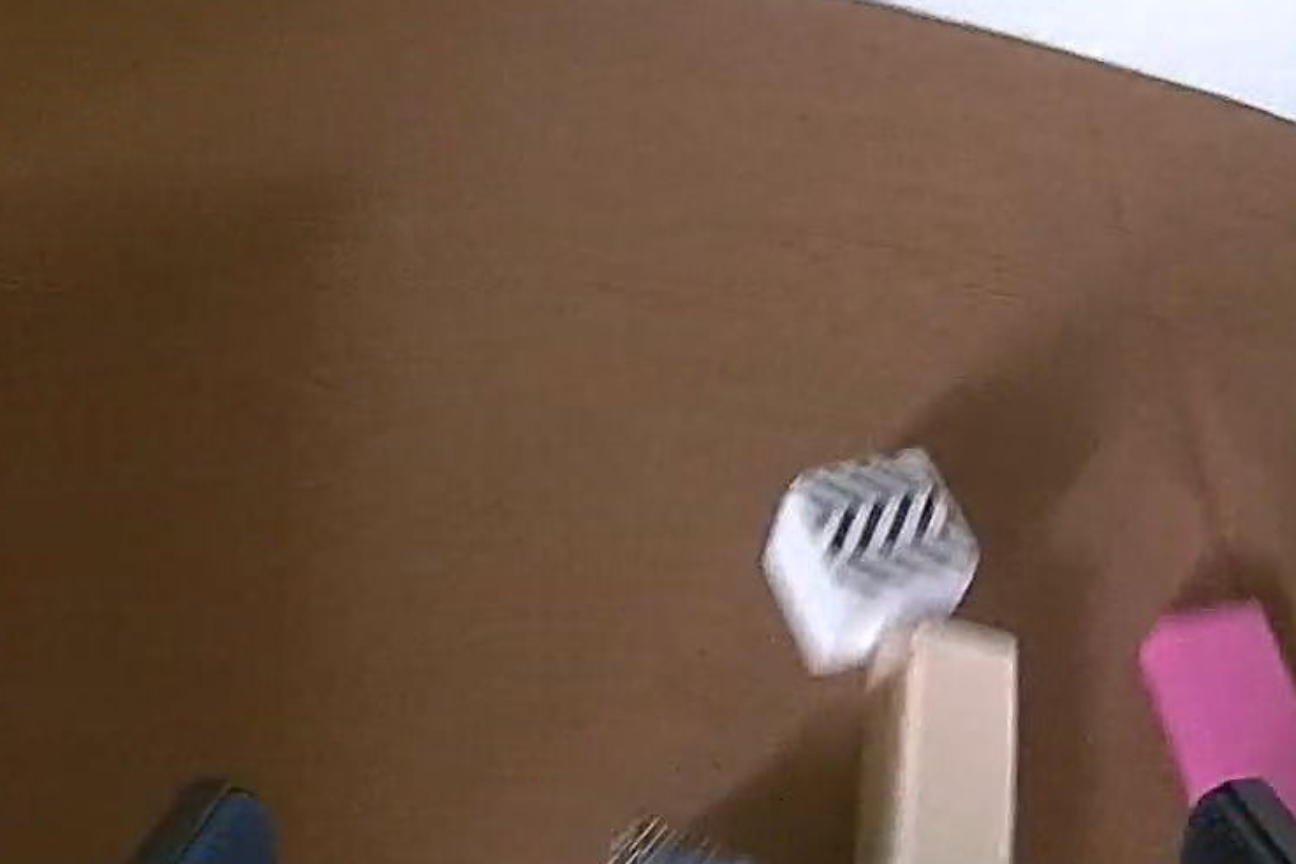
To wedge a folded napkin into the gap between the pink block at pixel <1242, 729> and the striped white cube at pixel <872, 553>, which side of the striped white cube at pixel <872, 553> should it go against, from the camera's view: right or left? right
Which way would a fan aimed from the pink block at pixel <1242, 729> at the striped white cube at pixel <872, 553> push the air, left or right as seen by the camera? left
